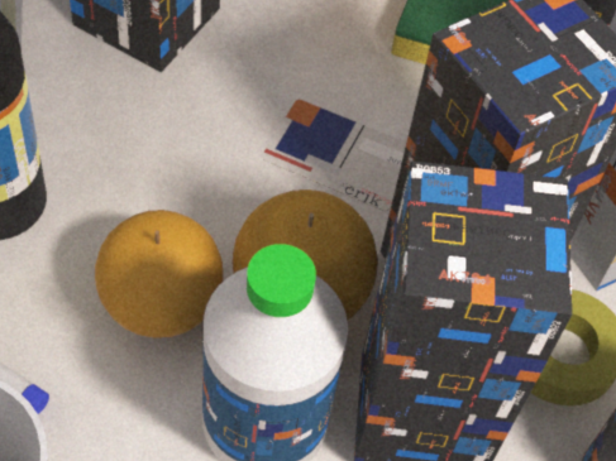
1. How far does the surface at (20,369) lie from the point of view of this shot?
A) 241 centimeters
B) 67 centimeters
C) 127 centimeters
B
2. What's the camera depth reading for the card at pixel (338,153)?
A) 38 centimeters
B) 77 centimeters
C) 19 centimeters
B
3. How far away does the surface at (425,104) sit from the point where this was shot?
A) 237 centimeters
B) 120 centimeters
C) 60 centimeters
C
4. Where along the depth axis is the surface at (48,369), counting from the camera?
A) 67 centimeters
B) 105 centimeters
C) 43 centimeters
A
